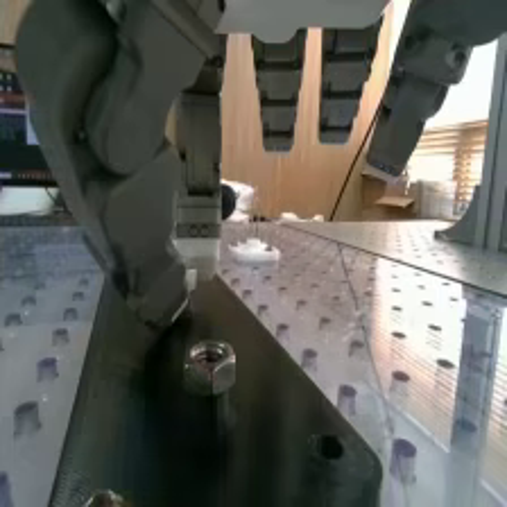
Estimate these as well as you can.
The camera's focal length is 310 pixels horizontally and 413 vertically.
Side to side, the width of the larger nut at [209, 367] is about 1.2 centimetres.
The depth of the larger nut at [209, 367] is 7.5 centimetres.
